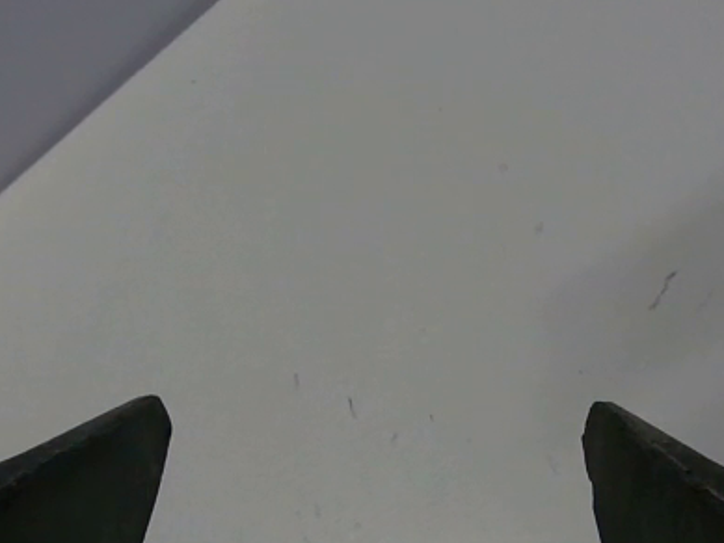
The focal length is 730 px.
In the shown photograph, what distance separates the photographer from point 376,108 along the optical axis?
415 mm

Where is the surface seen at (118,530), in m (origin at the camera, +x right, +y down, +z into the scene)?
(-0.042, 0.045, 0.125)

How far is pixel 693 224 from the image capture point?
300 millimetres

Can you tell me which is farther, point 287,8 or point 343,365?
point 287,8

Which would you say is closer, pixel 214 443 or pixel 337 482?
pixel 337 482

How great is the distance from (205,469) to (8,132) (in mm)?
319

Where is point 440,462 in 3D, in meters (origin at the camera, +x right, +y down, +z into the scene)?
(0.034, 0.084, 0.315)

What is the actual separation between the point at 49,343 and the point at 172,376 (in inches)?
4.63

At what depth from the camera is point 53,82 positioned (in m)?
0.54

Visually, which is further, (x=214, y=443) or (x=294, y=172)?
(x=294, y=172)

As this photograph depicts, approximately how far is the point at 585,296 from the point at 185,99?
1.038ft

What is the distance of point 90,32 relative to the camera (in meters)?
0.52

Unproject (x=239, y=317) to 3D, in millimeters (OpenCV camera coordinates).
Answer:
(-68, 26, 407)

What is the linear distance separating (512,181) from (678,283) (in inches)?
3.74

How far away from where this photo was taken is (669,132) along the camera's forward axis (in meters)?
0.32

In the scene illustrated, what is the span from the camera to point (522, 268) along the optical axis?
332 millimetres

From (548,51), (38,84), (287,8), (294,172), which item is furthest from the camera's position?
(38,84)

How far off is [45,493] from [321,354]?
270 millimetres

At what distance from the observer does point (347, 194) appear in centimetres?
40.3

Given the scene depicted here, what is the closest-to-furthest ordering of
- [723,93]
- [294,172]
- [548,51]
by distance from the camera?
[723,93] → [548,51] → [294,172]

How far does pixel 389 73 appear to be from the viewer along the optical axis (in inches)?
16.56

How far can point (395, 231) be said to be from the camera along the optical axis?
376 millimetres

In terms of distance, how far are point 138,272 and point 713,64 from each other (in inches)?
13.38
